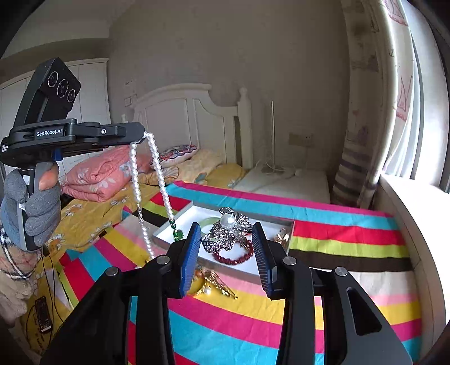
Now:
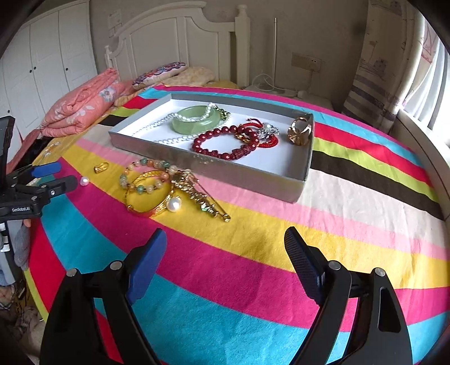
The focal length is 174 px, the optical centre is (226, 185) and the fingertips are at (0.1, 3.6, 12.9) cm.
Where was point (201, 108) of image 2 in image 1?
[217, 220]
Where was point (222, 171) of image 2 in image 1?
[232, 272]
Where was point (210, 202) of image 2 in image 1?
[226, 289]
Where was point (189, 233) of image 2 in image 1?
[216, 305]
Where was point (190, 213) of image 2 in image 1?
[216, 295]
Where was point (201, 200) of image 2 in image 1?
[222, 288]
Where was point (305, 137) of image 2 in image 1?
[284, 243]
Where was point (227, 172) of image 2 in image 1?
[235, 273]
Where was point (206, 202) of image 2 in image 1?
[224, 289]
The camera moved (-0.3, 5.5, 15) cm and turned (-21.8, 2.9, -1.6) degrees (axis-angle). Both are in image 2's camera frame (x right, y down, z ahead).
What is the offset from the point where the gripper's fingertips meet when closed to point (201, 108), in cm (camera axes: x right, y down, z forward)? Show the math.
Same point in image 1: (217, 220)
Lens distortion: too large to triangulate
Depth ≈ 28.0 cm
Right of the camera ≈ -4.3 cm
Down from the camera ≈ -13.5 cm
Offset = (right, down, depth) - fingertips = (-4.3, -13.5, 28.0) - (0.1, 3.6, 12.9) = (-4.4, -17.1, 15.1) cm
Between the fingers? no
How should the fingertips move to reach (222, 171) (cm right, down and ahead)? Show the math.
Same point in image 1: (232, 272)
Lens distortion: too large to triangulate
Depth ≈ 17.4 cm
Right of the camera = (x - centre x) × depth / focal length = (222 - 226) × 17.4 / 174 = -0.4 cm
Down from the camera = (y - centre y) × depth / focal length = (171 - 185) × 17.4 / 174 = -1.4 cm
Offset = (right, down, depth) - fingertips = (-0.4, -1.4, 17.4) - (0.1, 3.6, 12.9) = (-0.5, -5.0, 4.5) cm
Between the fingers? no
